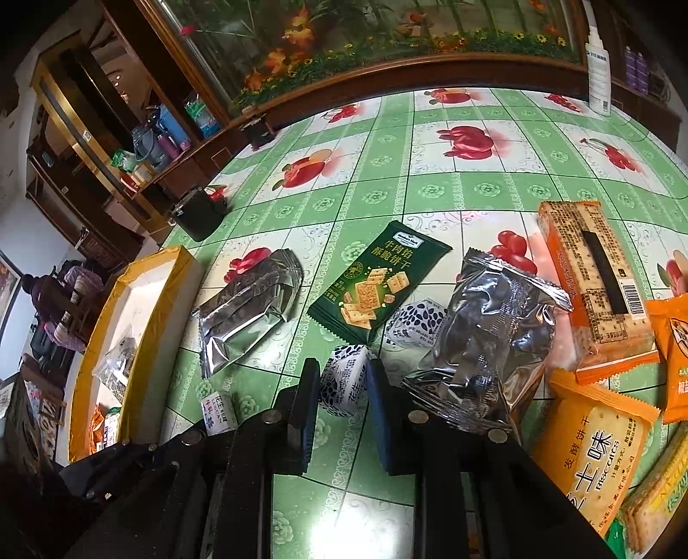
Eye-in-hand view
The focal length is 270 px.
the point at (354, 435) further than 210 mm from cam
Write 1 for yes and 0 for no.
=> 0
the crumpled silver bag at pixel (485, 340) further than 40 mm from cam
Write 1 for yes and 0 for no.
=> 1
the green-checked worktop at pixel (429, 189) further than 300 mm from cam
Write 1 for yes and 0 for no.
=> 0
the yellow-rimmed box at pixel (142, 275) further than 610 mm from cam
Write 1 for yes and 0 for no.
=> 0
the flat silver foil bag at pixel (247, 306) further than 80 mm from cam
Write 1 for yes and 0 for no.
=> 1
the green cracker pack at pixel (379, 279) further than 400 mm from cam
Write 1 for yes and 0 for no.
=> 0
